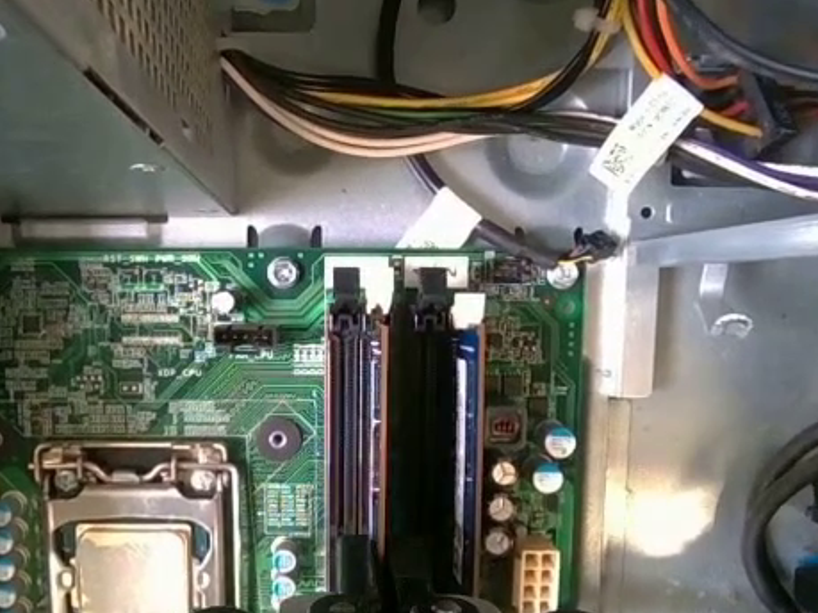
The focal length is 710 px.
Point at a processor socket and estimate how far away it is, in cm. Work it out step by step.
Location: (143, 515)
Endpoints: (49, 558), (238, 538)
Span in the image = √((238 - 49)² + (558 - 538)²) = 190 px
True span ≈ 5.0 cm
Distance from the camera = focal length × true span / span in the image = 710 × 5.0 / 190 = 18.7 cm
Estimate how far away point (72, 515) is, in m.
0.183
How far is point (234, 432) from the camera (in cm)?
18.6
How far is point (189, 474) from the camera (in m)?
0.185
